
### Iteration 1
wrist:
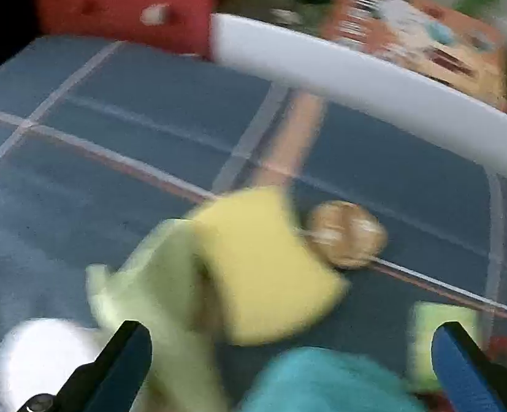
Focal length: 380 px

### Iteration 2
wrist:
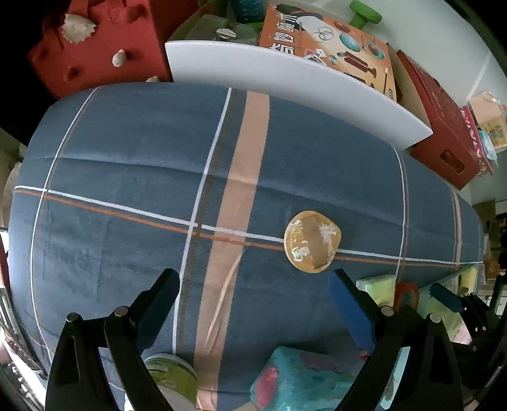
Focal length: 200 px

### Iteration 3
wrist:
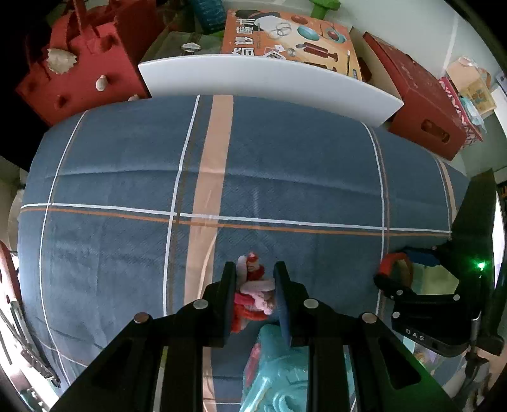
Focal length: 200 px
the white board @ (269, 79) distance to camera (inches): 8.4
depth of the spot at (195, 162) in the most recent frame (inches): 7.4
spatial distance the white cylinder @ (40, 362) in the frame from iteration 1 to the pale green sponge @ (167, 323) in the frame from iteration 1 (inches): 3.0
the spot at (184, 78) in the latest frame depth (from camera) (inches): 8.2
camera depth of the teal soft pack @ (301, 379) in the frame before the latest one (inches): 3.9
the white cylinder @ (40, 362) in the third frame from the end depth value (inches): 5.1
